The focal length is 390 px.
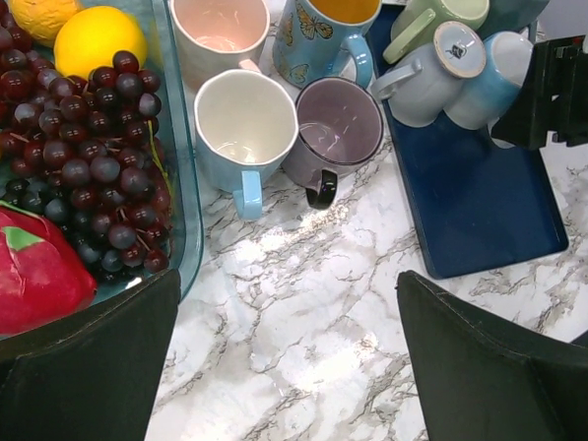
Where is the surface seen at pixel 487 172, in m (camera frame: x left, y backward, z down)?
(-0.252, -0.497, -0.062)

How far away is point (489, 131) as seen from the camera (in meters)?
0.503

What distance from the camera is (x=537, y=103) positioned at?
37.0cm

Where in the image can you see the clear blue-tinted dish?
(183, 167)

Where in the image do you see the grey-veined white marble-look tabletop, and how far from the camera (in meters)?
(311,315), 0.397 meters

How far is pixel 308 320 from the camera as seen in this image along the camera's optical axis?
39.5 centimetres

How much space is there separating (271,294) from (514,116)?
323mm

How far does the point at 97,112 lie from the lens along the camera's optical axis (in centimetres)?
30.9

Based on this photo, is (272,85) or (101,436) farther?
(272,85)

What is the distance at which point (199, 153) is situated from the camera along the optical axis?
1.067ft

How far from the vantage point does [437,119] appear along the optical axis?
49.7 centimetres

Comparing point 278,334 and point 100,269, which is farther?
point 278,334

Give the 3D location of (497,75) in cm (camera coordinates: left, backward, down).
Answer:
(-22.7, -42.5, -16.2)

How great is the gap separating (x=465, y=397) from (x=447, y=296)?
31 millimetres

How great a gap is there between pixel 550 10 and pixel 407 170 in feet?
1.352

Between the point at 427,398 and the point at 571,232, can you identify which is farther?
the point at 571,232

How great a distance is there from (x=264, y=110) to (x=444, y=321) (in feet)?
0.895

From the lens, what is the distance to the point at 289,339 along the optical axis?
15.18 inches

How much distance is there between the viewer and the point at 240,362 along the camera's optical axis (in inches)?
14.52
